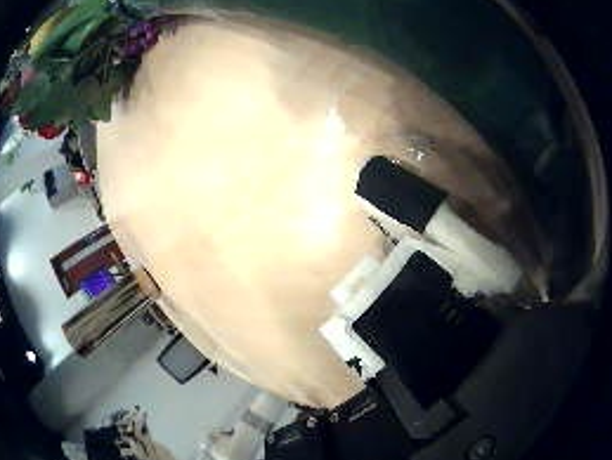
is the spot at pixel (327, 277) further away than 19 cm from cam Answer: no
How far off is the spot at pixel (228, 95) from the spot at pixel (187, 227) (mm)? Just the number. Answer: 112
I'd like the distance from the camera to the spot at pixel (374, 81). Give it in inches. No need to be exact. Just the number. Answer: 2
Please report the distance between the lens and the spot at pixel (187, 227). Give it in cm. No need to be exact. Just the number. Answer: 13
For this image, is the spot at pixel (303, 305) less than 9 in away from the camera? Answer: yes
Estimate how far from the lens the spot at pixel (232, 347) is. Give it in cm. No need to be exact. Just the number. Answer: 26
